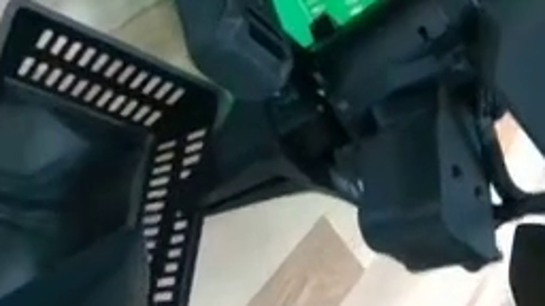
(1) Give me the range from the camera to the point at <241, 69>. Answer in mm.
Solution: 226 millimetres.
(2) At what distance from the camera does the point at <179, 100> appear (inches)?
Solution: 13.2 inches.
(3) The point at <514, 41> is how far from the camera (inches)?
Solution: 7.1 inches.
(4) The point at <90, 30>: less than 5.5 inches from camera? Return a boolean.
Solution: False
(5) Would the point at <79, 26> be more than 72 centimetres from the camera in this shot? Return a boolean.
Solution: False
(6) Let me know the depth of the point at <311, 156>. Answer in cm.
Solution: 27.3 centimetres.
